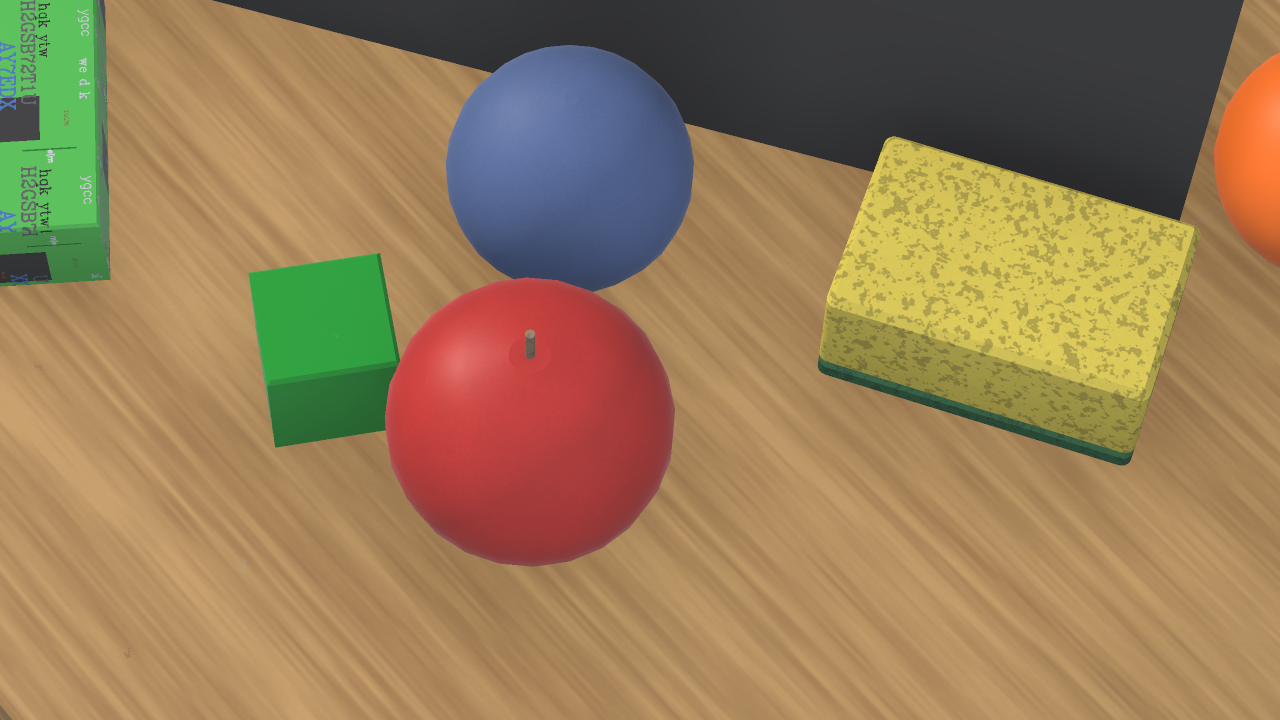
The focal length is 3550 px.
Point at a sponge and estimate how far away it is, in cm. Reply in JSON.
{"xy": [1006, 299], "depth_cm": 93.3}
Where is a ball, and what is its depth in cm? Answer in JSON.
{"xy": [570, 167], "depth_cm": 92.3}
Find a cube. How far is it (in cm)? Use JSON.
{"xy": [325, 347], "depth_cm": 92.4}
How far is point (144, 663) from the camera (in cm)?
91.6
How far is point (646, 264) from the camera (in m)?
0.951
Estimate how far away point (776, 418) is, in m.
0.957
